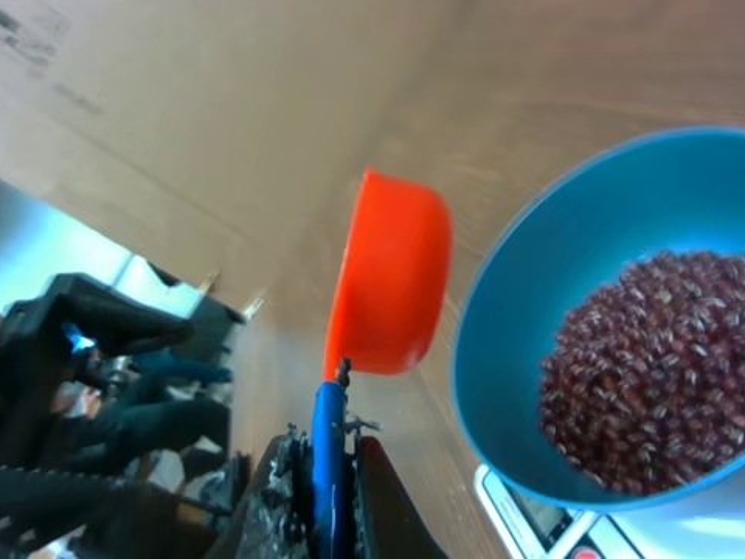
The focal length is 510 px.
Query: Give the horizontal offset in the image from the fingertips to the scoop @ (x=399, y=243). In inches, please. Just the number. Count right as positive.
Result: 0.6
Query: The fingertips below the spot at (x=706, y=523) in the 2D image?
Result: no
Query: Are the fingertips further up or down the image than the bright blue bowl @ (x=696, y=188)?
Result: down
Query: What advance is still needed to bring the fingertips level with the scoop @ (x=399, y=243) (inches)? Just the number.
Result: 2.6
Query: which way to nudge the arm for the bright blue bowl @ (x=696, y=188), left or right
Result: right
